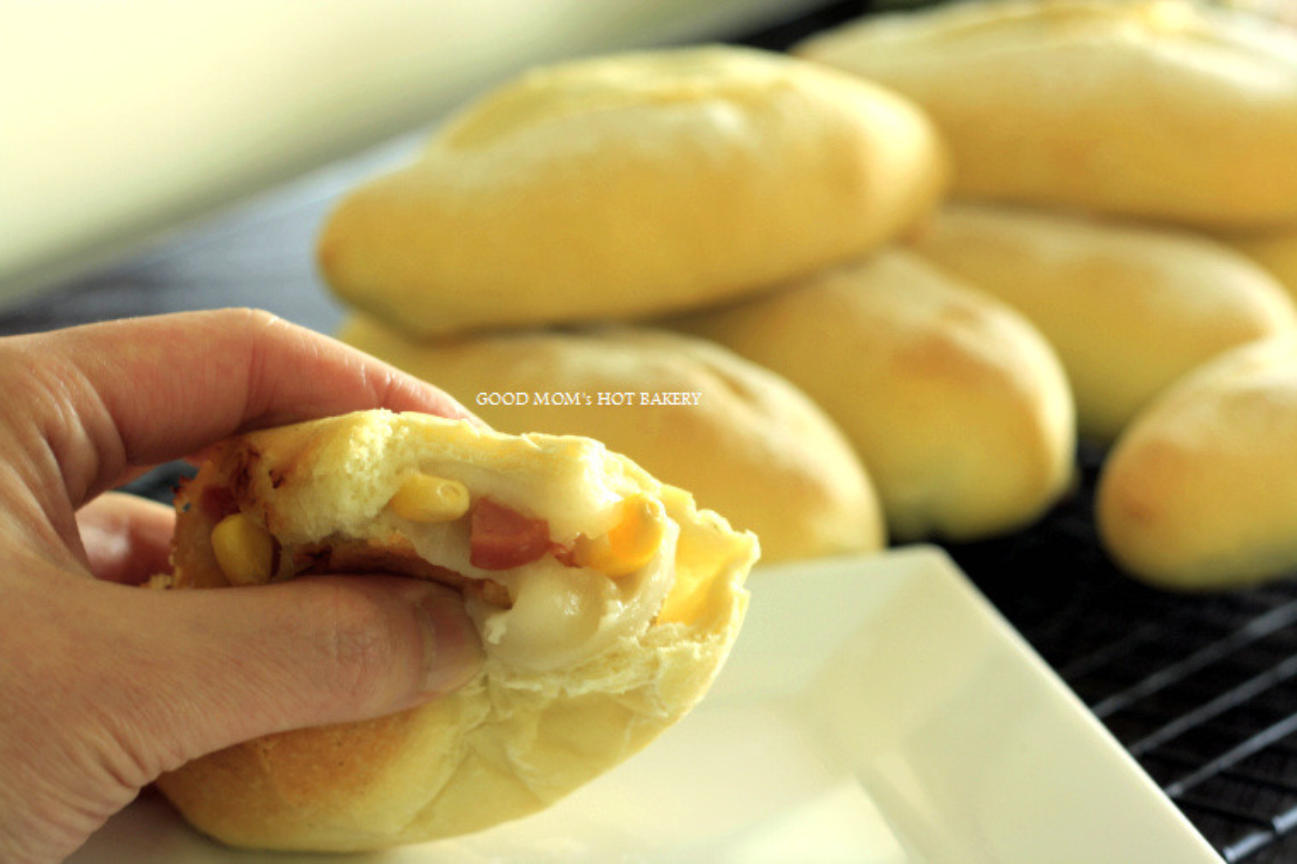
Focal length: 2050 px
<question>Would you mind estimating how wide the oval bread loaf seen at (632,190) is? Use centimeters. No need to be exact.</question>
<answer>5 centimeters</answer>
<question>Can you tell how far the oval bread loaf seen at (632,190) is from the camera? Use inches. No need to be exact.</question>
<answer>16 inches</answer>
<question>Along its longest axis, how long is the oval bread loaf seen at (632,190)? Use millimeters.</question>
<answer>130 millimeters</answer>
